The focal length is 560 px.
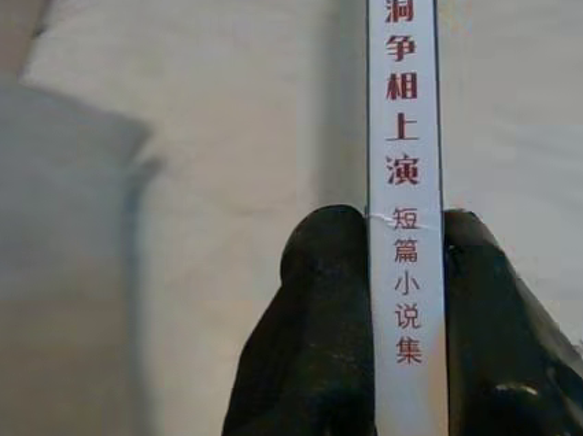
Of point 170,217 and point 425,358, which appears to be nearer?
point 425,358

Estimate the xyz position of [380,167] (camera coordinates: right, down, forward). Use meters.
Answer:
(0.013, -0.007, 0.079)

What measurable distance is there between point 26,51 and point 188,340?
0.56 meters

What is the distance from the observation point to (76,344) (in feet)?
0.88

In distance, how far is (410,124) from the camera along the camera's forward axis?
0.260ft

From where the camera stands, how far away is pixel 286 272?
79 millimetres

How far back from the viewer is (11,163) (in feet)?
1.06

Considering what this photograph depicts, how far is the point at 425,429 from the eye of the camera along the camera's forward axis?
0.229 feet

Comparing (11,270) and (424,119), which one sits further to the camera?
(11,270)

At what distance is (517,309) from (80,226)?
0.30 meters

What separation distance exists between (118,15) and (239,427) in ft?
2.81

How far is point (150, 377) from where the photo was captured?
1.134 ft

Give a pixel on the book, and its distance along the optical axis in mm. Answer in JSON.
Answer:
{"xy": [402, 135], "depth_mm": 79}

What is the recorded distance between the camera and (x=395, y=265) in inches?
2.96

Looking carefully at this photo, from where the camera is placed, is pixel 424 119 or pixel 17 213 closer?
pixel 424 119

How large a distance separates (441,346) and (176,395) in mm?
289

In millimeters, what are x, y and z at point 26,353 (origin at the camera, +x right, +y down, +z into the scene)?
(-109, 56, 245)

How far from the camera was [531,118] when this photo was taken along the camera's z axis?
50.1 cm
